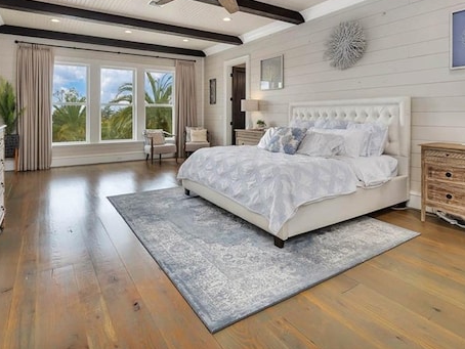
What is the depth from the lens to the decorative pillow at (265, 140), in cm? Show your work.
Edges: (271, 127), (264, 149)
Real size across the line of sight: about 31.5 cm
Size in pixels = sqrt((271 - 264)^2 + (149 - 127)^2) = 23 px
Focal length: about 300 px
Depth = focal length * real size / size in pixels = 300 * 31.5 / 23 = 410.9 cm
